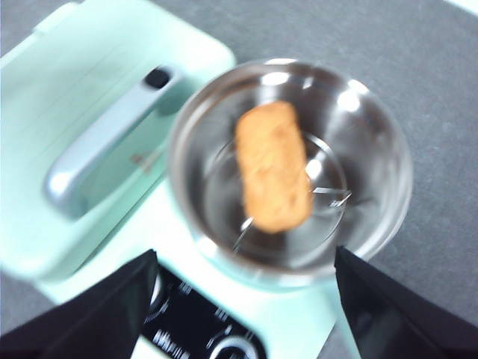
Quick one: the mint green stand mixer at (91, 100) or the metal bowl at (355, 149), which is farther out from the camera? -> The mint green stand mixer
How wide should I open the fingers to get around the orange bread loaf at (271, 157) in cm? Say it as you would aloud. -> Four centimetres
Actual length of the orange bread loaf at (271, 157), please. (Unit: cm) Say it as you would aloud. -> Nine centimetres
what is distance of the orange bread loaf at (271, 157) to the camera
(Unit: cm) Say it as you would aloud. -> Twenty-two centimetres
